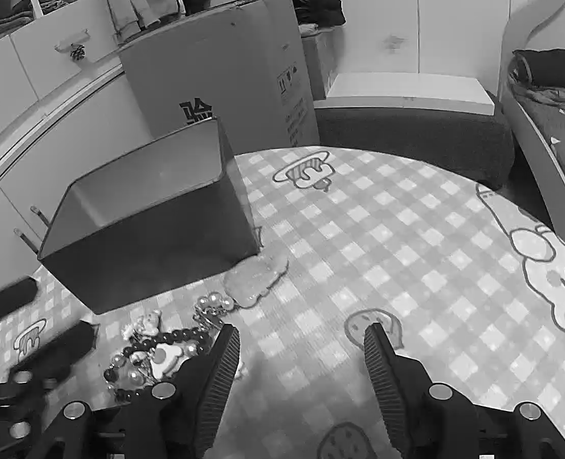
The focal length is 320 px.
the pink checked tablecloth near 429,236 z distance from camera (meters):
0.190
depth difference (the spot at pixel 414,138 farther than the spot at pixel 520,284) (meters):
0.918
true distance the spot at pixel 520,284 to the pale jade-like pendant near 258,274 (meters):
0.163
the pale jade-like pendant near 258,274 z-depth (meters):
0.193
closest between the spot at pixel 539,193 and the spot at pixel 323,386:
spot at pixel 323,386
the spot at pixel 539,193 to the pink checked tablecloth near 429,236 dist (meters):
1.342
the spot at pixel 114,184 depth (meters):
0.247
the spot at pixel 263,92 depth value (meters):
0.741
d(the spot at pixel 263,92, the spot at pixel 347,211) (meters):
0.623
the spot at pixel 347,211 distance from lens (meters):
0.222
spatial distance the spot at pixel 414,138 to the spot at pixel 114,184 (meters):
1.074
